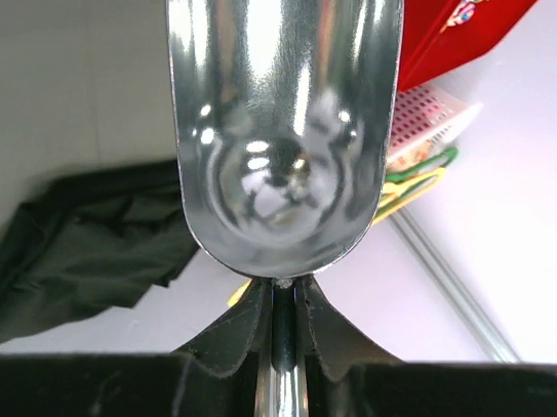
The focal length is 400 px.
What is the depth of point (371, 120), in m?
0.110
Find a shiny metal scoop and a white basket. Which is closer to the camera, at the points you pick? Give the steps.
Shiny metal scoop: at (277, 204), depth: about 11.3 cm
White basket: at (430, 119), depth: about 49.6 cm
Comparison: 11.3 < 49.6
Answer: shiny metal scoop
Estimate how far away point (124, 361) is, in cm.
3.4
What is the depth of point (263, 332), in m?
0.088
